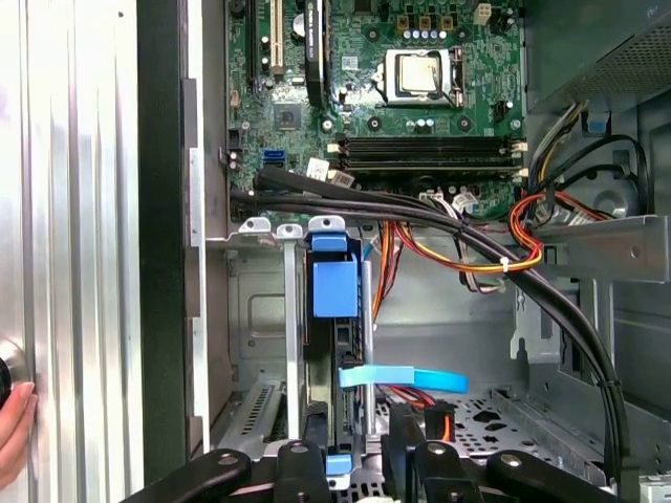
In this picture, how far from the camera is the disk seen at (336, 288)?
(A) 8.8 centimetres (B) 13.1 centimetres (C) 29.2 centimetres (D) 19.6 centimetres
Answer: D
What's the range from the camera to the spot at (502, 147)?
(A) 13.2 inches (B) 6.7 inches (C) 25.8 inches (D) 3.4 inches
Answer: A
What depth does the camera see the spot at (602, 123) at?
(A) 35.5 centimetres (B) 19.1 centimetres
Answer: A
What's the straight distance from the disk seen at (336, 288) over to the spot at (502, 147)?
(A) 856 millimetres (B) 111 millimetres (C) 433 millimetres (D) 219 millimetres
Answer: D
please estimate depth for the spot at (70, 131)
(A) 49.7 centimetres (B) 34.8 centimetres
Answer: B
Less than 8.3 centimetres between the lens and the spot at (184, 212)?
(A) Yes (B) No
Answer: B
